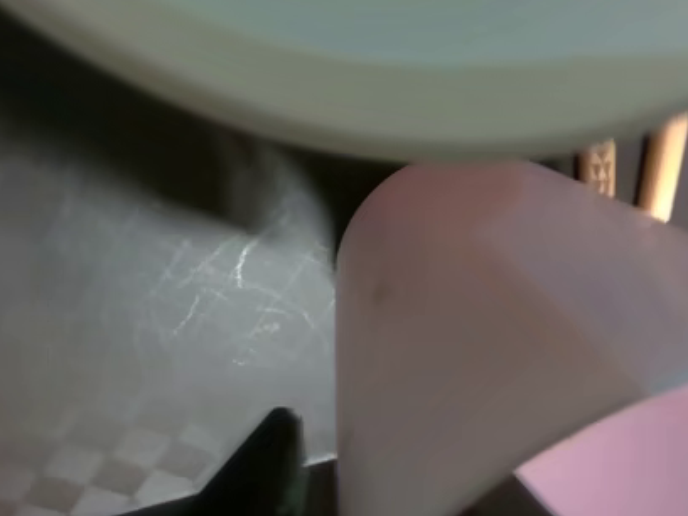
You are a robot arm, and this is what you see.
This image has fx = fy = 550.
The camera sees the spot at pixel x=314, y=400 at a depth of 15.2 centimetres.
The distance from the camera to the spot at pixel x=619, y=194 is 13.6 centimetres.
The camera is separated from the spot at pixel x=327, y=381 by 15.0 centimetres.
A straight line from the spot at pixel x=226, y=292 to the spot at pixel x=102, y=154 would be 4.1 centimetres long.
